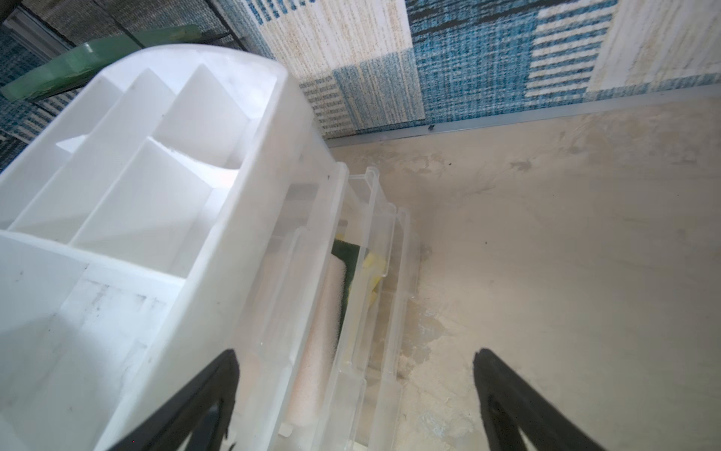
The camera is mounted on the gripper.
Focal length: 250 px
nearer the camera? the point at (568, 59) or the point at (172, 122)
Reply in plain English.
The nearer one is the point at (172, 122).
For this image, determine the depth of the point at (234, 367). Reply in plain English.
3.7 inches from the camera.
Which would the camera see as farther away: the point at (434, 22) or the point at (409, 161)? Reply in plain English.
Looks like the point at (409, 161).
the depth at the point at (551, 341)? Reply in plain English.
It's about 9.1 inches away.
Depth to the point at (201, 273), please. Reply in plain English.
It's roughly 4.2 inches from the lens.
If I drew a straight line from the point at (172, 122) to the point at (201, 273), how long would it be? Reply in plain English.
Straight line: 4.0 inches.
